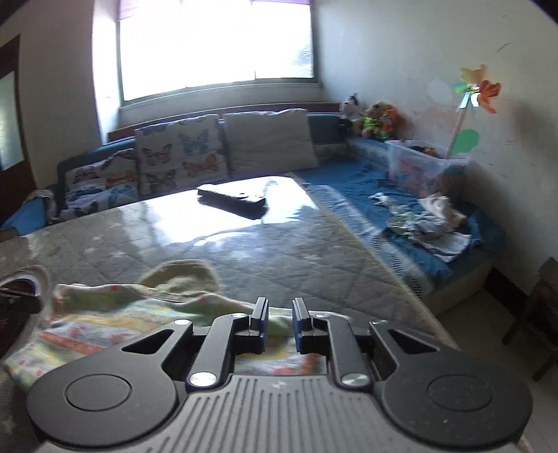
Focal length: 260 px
Range to the point at <203, 134>, in metres?
Answer:
1.57 metres or so.
Checking: how far is the point at <187, 99> from my camera right now, in metres?
Answer:
Approximately 2.10 metres.
Which is closer to where the photo was taken from, the point at <415, 61> or the point at <405, 100>?
Answer:
the point at <415, 61>
Depth reading at the point at <384, 105>, in metres?
Answer:
It's roughly 1.56 metres from the lens.
Measure the straight-line distance from the point at <187, 99> to the point at <415, 61>. Give it in metres.
Answer:
About 1.99 metres, straight-line.
Between the point at <307, 130> and the point at <443, 200>, which is nearer the lens?
Answer:
It looks like the point at <443, 200> is nearer.
